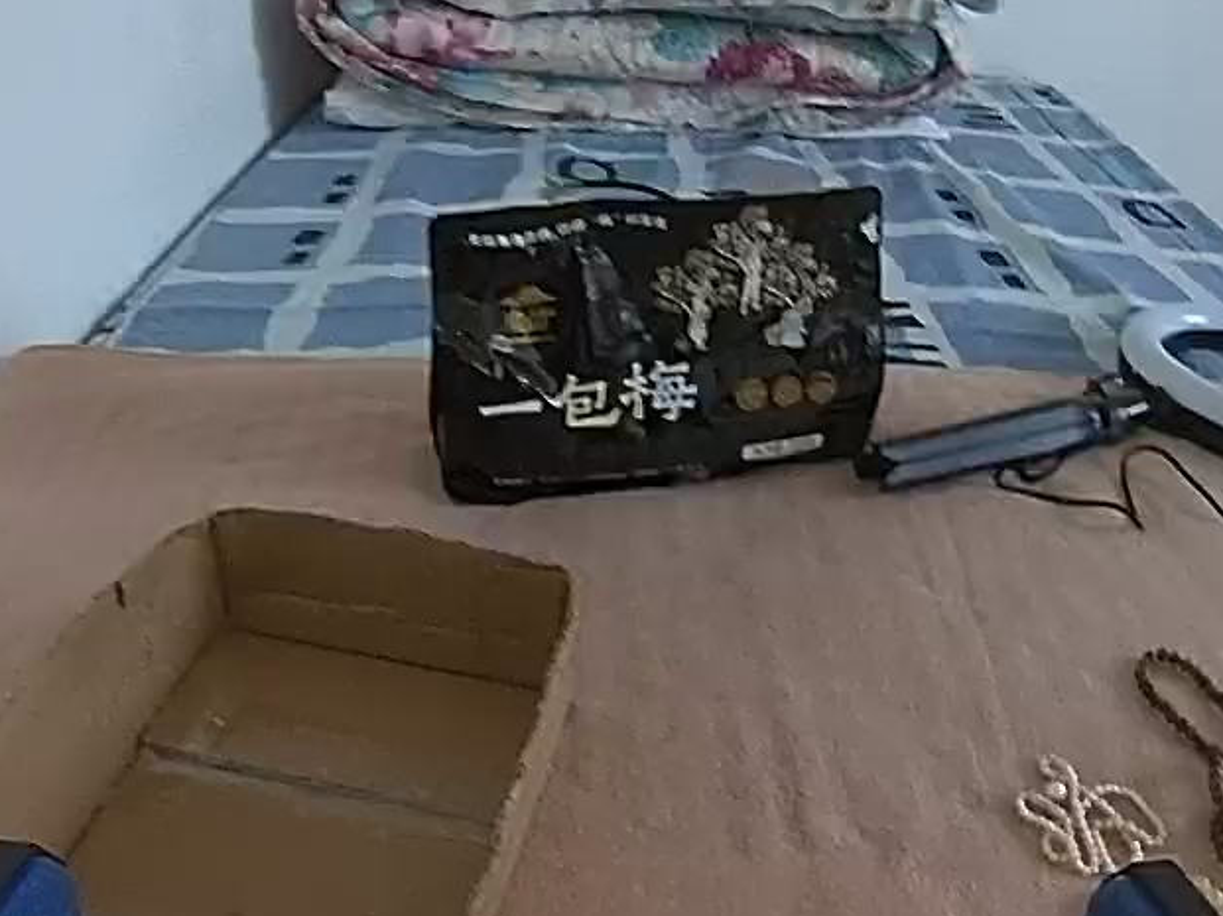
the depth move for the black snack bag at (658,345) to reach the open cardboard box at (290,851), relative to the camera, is closer
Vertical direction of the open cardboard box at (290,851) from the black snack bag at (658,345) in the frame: down
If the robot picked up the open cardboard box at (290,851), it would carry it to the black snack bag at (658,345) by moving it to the right in the frame.
